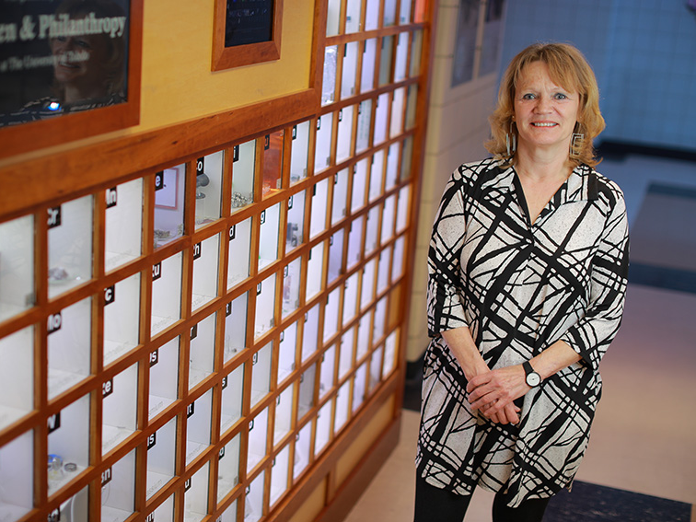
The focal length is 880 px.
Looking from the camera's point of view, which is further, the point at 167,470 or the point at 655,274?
the point at 655,274

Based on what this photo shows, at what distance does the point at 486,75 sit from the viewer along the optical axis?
15.2 ft

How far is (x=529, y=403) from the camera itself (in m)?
1.96

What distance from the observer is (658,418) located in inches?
156

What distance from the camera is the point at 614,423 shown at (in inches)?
153

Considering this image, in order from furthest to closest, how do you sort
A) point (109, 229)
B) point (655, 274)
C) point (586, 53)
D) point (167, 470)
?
1. point (586, 53)
2. point (655, 274)
3. point (167, 470)
4. point (109, 229)

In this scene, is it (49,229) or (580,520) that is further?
(580,520)

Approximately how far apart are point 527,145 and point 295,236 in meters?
0.65

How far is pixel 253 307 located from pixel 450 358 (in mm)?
469

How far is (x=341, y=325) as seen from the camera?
2.72m

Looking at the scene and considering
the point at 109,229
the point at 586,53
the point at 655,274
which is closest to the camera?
the point at 109,229

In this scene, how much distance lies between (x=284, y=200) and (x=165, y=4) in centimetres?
72

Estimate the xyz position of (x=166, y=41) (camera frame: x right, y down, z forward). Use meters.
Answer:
(-0.31, -0.37, 1.47)

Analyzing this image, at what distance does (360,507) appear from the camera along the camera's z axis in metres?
3.09

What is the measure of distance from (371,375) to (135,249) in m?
1.86

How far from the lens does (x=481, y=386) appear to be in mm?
1922

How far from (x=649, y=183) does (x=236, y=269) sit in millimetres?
7731

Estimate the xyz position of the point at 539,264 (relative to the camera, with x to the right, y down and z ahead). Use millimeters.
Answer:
(410, 8, 1886)

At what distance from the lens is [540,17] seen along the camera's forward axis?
954cm

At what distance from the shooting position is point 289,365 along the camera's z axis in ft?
7.78

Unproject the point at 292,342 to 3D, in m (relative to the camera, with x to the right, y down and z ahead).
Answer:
(-0.15, 0.22, 2.36)

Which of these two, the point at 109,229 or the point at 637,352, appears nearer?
the point at 109,229

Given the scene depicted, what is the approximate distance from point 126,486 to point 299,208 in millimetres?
884
